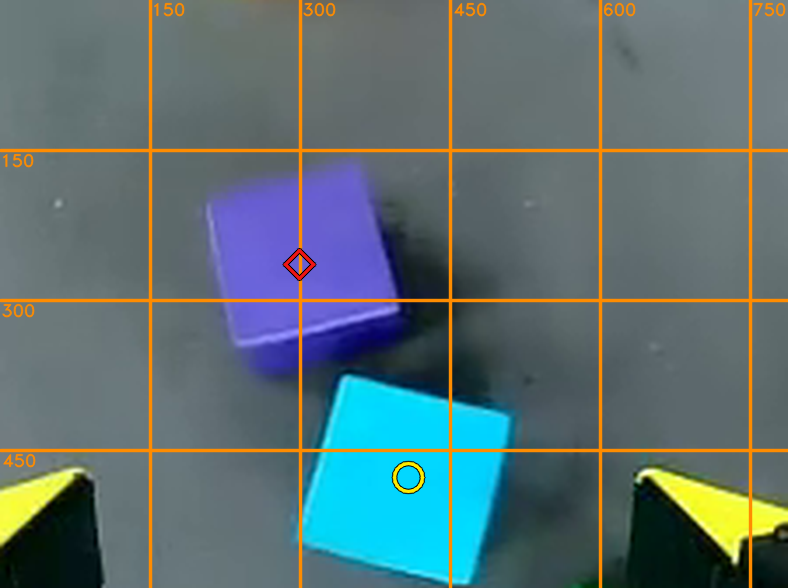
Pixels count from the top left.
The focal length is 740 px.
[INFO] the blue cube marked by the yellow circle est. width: 3.0 centimeters
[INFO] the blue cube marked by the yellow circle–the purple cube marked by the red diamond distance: 4.2 centimeters
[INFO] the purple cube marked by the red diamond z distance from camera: 13.1 centimeters
